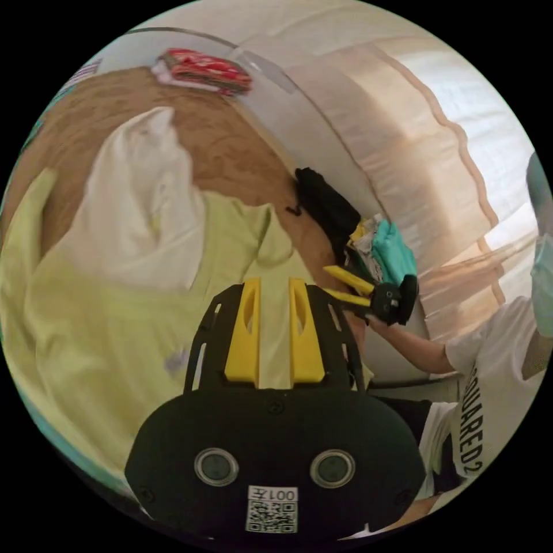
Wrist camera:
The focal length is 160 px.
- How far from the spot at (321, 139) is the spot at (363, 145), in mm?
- 239 mm.
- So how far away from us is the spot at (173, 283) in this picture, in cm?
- 24.3 cm.
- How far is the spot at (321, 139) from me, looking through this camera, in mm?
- 697 mm.
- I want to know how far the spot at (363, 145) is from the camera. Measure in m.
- 0.628 m.
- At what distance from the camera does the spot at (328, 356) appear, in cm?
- 6.9 cm.
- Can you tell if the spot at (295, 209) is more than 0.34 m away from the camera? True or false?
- True.
